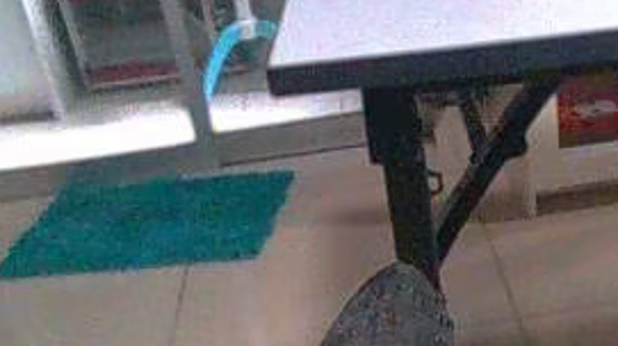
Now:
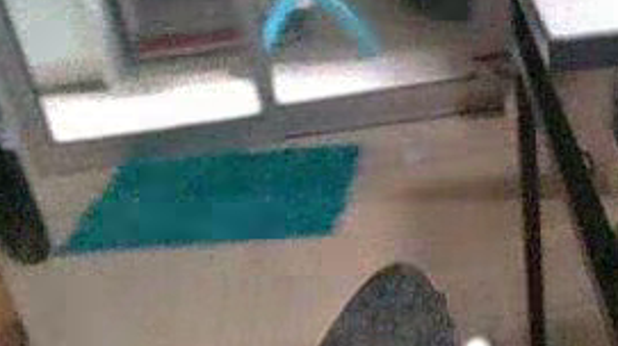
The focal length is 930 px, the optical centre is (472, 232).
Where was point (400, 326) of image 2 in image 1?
on the gripper
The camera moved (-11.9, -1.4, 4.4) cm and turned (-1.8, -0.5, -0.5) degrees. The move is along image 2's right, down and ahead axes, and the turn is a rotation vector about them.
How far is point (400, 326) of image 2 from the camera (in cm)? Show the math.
Match in image 1: it moves with the camera, so can't triangulate
Depth by eye ≈ 8.5 cm
